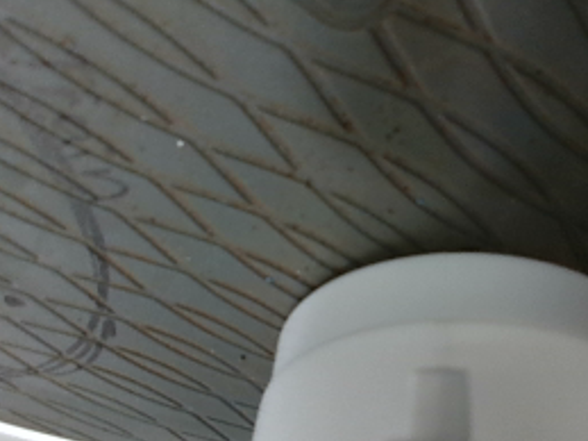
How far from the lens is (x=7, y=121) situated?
9.1 cm

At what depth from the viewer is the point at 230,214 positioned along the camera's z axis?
100 mm

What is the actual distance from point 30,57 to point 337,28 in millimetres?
36

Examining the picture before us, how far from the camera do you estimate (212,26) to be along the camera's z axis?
0.08 metres

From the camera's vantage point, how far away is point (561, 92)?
7.7cm

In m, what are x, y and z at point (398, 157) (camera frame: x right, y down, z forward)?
(0.013, -0.008, 0.087)

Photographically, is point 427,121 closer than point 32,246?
Yes

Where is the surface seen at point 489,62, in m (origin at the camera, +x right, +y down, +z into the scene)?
(0.021, -0.017, 0.075)

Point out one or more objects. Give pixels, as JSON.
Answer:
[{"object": "cup", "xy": [464, 380]}]

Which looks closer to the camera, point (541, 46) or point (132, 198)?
point (541, 46)

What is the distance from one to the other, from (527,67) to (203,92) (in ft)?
0.12

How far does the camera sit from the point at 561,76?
75 millimetres

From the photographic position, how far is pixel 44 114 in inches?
3.52

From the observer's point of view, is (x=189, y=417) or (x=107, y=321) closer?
(x=107, y=321)

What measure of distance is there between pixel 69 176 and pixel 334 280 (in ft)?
0.14

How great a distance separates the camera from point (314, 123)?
0.278ft

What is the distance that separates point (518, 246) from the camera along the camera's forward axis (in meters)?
0.10
